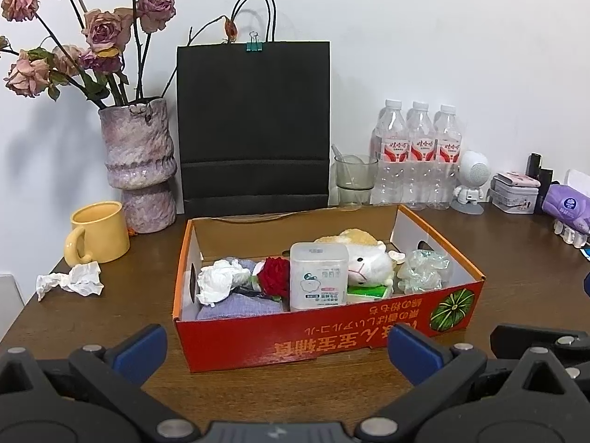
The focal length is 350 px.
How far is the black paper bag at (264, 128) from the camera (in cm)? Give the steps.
Physical size ~ 25.1 cm
Edge pixels: (178, 131), (329, 126)
Size in pixels = sqrt((329 - 178)**2 + (131 - 126)**2) = 151 px
Distance from the camera = focal length * physical size / size in pixels = 350 * 25.1 / 151 = 58.2 cm
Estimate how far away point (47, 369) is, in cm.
7.9
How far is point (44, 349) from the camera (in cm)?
34.3
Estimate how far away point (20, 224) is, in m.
0.707
